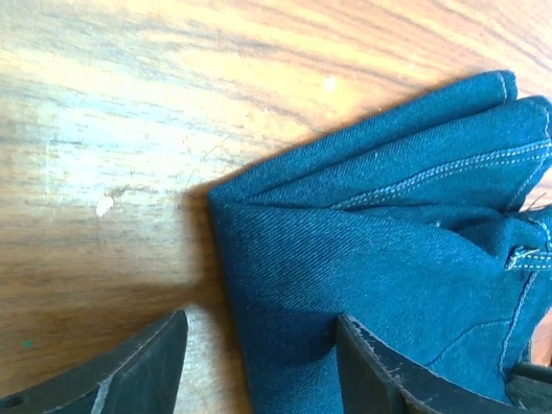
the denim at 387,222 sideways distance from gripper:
4.9 centimeters to the right.
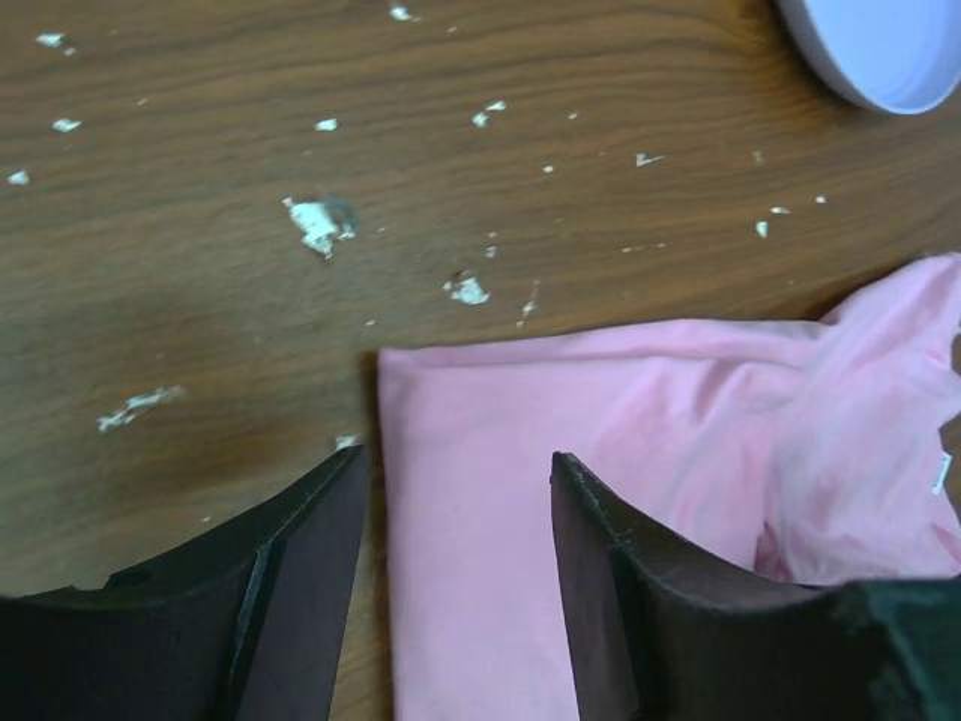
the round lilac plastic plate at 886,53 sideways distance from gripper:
25.6 centimeters to the right.
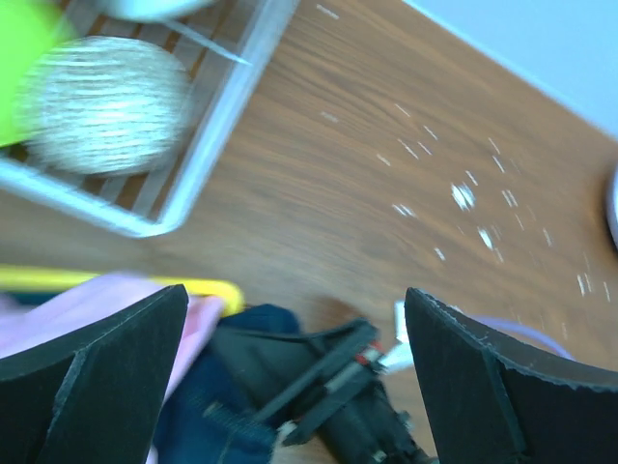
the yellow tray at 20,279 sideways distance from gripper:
20.0 centimeters to the left.
